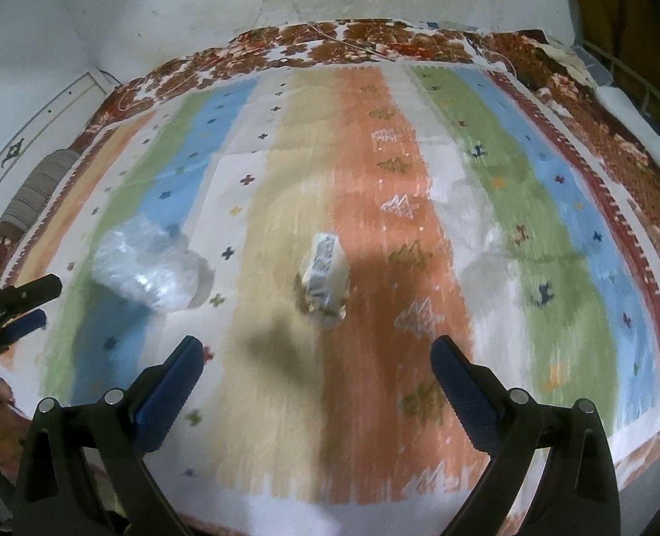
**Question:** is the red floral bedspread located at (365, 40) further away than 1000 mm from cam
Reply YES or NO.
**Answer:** NO

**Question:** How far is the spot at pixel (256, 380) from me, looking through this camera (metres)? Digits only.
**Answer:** 0.216

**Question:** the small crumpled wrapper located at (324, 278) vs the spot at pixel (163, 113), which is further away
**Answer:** spot at pixel (163, 113)

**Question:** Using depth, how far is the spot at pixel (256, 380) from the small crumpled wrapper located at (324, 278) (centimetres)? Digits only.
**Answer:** 10.5

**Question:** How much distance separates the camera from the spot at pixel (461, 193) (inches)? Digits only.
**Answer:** 12.2

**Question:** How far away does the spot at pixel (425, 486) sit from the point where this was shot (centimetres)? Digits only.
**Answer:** 15.2

